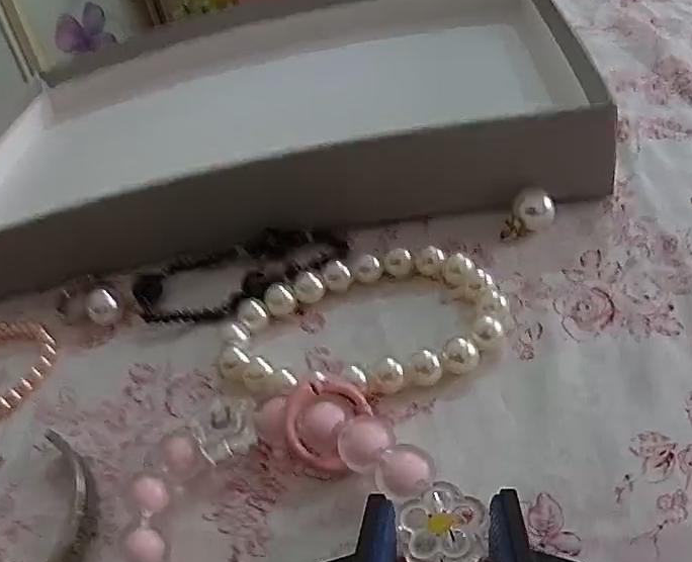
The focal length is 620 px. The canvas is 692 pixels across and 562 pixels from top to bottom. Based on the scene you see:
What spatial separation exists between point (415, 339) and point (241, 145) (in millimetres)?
150

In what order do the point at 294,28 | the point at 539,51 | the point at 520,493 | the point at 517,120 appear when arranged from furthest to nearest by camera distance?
1. the point at 294,28
2. the point at 539,51
3. the point at 517,120
4. the point at 520,493

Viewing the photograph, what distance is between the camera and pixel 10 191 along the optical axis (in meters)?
0.329

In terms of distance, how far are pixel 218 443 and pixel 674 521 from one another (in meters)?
0.111

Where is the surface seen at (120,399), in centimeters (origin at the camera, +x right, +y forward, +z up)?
(-7.0, 18.1, -3.4)

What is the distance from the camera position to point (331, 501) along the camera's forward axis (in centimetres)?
13.9

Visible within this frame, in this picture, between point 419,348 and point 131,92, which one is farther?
point 131,92

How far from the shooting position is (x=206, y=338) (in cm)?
19.1

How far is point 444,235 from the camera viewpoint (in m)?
0.199

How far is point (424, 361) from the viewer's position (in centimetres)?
15.4

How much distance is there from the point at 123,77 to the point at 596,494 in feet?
1.244

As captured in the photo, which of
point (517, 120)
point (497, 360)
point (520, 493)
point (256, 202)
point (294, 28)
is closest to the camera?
point (520, 493)

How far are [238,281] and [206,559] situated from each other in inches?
3.83

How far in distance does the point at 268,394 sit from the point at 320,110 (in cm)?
16.3

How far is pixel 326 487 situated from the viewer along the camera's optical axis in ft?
0.466

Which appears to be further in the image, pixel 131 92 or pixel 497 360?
pixel 131 92

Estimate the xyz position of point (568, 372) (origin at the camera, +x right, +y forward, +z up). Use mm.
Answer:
(55, 148, -22)

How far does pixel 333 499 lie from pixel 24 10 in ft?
5.852

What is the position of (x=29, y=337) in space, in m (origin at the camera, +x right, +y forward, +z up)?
(-0.124, 0.220, -0.018)

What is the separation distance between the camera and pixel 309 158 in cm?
19.1

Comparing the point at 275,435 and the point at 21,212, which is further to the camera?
the point at 21,212

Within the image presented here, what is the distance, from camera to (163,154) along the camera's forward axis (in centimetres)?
29.7

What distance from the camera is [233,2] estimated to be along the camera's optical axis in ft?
6.303
